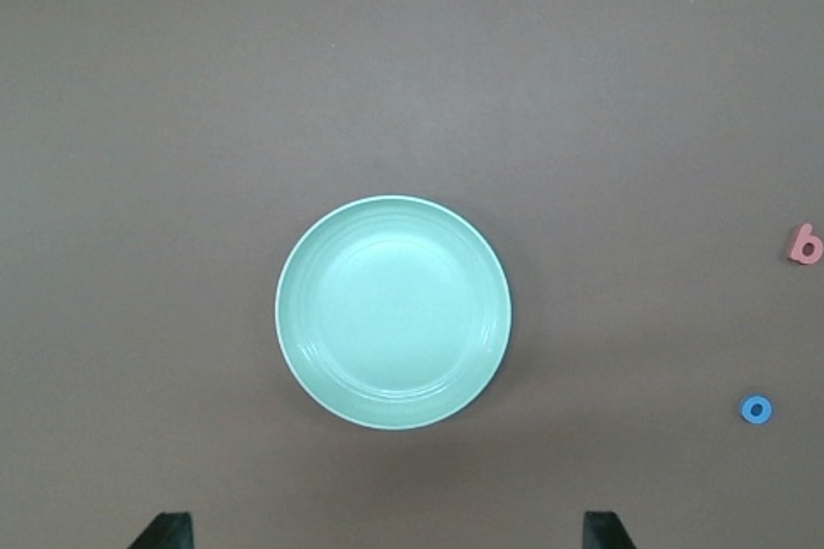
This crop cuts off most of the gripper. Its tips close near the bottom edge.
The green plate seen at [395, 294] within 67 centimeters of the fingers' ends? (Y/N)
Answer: Y
